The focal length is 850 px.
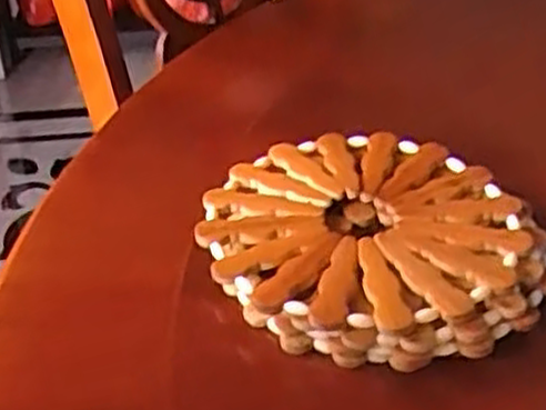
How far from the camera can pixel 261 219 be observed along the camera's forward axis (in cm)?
46.4

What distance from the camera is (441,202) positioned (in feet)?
1.552

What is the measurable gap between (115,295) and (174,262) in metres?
0.039

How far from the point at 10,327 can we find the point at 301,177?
18.6cm

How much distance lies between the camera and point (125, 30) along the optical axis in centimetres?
214.2

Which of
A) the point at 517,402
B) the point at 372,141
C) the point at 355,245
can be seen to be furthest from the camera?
the point at 372,141

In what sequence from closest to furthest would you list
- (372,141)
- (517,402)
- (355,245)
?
(517,402) < (355,245) < (372,141)

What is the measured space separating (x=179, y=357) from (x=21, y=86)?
1.837 m

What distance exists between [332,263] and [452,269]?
6.0cm

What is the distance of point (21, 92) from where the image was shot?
2146 mm

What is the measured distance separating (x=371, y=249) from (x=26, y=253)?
20.0 centimetres

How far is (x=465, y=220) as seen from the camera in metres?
0.461

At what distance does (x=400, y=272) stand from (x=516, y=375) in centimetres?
7.3

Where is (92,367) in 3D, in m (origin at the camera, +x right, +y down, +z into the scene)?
(-0.093, 0.084, 0.431)

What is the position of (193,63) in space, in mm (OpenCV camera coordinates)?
(-60, -107, 646)

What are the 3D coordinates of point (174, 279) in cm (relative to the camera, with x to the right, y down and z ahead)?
(-5.6, 4.2, 47.8)

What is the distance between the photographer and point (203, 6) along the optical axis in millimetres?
854

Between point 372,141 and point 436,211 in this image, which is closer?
point 436,211

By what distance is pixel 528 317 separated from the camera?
1.376 feet

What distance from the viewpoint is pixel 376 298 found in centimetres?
41.4

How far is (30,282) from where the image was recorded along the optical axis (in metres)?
0.470

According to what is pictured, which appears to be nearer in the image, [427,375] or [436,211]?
[427,375]
